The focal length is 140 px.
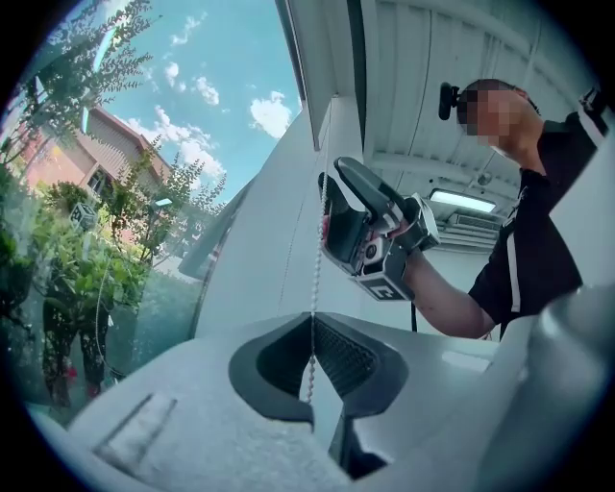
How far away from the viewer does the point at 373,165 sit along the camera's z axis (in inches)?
58.45

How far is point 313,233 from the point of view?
31.9cm

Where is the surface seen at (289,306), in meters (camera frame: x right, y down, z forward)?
(-0.036, 0.123, 0.264)

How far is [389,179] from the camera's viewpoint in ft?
5.773

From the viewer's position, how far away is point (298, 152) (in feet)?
1.582

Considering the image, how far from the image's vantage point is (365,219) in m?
0.200

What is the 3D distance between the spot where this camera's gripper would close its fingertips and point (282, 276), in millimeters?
192

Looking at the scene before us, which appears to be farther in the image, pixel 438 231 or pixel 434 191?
pixel 438 231

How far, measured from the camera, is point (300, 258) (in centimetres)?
29.9

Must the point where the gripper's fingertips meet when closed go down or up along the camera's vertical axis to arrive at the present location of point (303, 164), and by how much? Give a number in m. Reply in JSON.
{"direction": "up", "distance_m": 0.307}

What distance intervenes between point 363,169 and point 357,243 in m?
0.096

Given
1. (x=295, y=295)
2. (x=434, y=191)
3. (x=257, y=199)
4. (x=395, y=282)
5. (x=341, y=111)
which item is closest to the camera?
(x=395, y=282)

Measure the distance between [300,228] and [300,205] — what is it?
0.070 metres

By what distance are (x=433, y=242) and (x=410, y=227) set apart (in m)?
0.062

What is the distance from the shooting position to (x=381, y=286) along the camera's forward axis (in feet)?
0.525

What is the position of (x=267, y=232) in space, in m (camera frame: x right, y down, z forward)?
(-0.099, -0.024, 0.342)

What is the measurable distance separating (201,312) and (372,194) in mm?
421

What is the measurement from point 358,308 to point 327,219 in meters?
0.165

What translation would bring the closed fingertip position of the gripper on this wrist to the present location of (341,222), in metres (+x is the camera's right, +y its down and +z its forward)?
(0.040, -0.082, 0.093)

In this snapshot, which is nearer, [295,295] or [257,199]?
[295,295]

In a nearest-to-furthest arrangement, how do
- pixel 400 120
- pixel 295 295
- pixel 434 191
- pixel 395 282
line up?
pixel 395 282
pixel 295 295
pixel 400 120
pixel 434 191

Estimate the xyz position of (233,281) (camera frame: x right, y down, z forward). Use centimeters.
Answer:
(-17.2, 8.9, 30.3)

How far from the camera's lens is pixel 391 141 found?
1308 mm

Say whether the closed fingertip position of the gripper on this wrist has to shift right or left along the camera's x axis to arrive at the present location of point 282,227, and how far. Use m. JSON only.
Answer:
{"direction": "left", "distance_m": 0.071}

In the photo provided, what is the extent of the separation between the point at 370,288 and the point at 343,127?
0.689 m

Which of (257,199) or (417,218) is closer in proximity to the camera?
(417,218)

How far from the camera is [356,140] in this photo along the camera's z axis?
0.477 m
